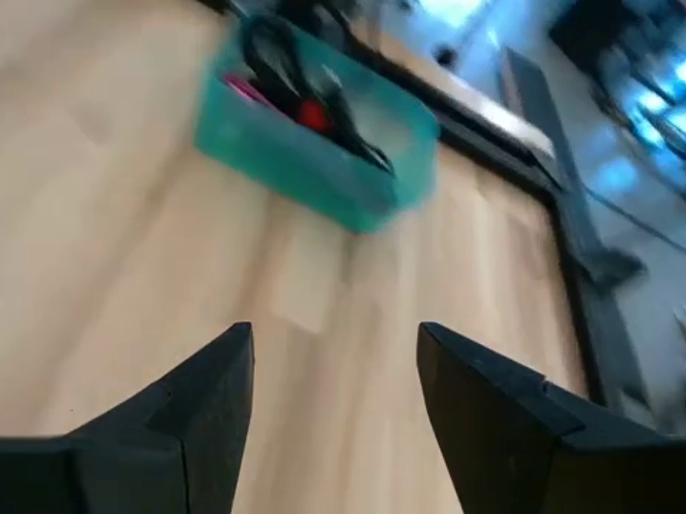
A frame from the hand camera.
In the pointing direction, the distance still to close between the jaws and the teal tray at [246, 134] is 9.6 inches.
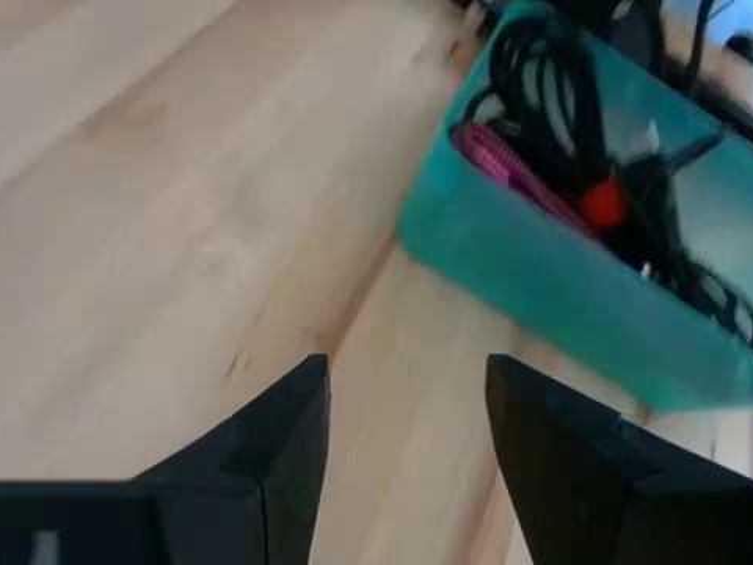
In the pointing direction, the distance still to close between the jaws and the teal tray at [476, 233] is 4.0 inches.
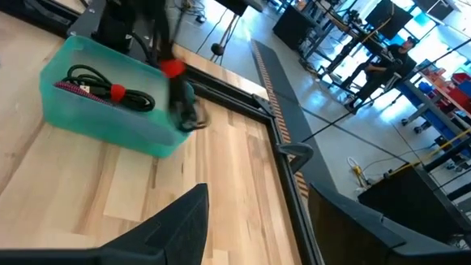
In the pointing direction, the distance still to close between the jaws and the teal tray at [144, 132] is 9.5 inches.
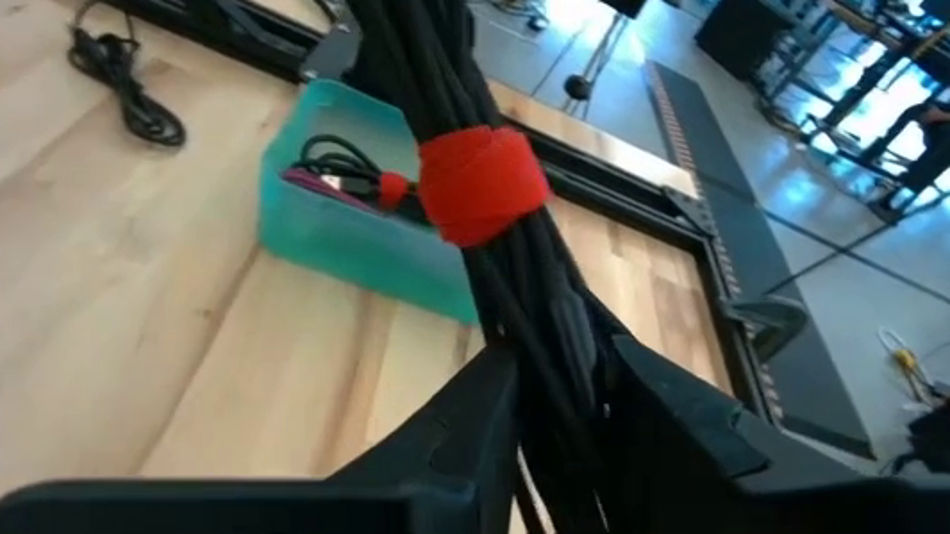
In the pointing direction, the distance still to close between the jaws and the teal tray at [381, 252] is 9.7 inches.
